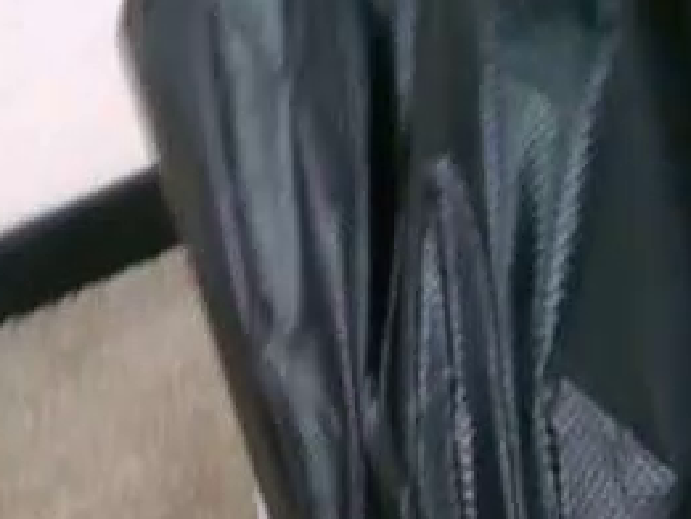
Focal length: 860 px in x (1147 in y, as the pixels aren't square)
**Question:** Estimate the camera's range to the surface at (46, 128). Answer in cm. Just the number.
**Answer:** 54.8

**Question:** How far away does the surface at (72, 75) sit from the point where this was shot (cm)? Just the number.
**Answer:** 54.6

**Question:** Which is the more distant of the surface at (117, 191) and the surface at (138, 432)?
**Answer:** surface at (117, 191)

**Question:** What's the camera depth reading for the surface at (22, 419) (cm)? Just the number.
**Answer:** 51.5

